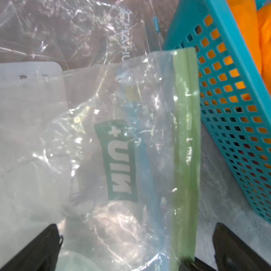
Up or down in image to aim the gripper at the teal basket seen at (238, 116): up
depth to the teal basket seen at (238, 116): 6 inches
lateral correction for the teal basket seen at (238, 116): right: 4 inches
